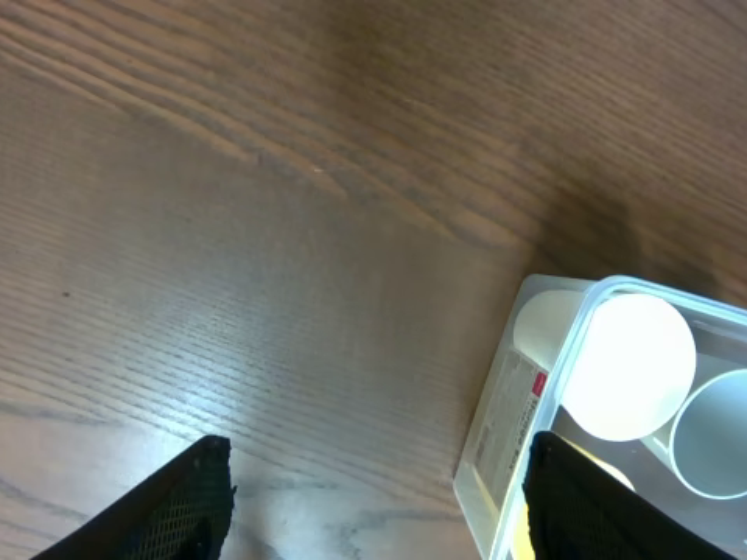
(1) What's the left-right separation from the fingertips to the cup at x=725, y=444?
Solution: right 216 mm
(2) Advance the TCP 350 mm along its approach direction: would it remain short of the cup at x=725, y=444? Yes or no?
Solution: no
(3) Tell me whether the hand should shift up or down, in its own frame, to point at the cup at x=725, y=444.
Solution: down
